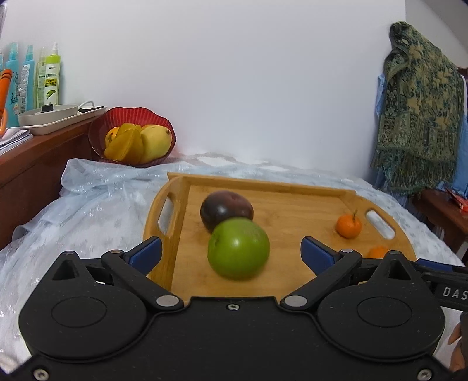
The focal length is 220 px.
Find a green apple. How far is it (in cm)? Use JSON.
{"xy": [237, 245], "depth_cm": 18.4}
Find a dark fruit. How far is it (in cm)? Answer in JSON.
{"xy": [221, 205], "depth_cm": 25.1}
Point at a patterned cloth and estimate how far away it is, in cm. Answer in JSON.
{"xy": [416, 148], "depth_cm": 59.5}
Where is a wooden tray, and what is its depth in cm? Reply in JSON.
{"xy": [290, 212], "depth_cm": 34.2}
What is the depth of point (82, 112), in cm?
48.7
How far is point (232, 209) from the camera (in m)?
0.250
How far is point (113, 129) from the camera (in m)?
0.456
